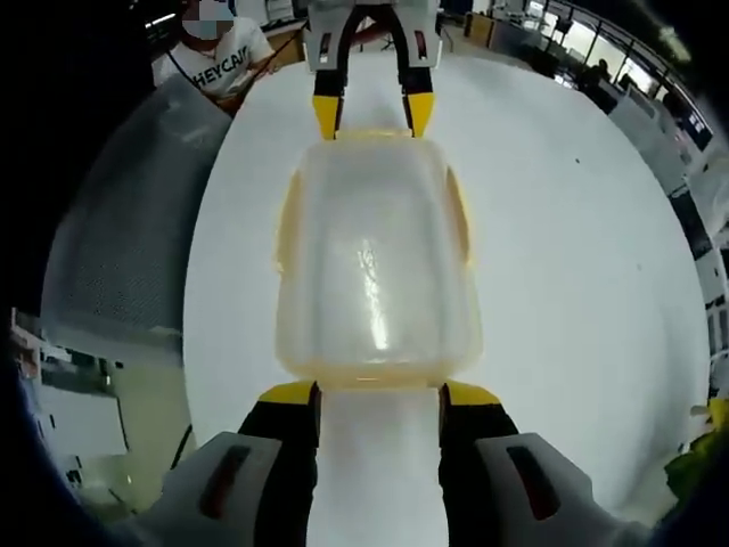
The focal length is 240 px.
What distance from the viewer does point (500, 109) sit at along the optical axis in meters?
0.313

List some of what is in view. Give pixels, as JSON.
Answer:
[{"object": "end latches", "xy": [368, 374]}]

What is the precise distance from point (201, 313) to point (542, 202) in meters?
0.408

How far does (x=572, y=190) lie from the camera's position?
9.56 inches

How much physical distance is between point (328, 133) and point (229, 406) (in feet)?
0.820

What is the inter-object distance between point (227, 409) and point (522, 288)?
0.296 metres

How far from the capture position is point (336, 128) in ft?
0.537

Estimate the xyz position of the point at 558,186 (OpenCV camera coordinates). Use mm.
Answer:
(259, -128, 245)

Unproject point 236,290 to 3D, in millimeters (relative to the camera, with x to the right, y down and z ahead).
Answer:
(-132, 12, 207)

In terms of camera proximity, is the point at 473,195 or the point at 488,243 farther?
the point at 473,195

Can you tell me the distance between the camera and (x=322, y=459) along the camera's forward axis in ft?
0.498

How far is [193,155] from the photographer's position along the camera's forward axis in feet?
0.895

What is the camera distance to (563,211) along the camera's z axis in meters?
0.229

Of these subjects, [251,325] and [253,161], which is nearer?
[251,325]

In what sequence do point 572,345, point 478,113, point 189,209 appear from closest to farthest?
1. point 572,345
2. point 189,209
3. point 478,113

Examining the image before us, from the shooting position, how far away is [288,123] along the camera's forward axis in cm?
30.0

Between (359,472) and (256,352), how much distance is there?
134 millimetres

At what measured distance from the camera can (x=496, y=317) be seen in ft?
0.619
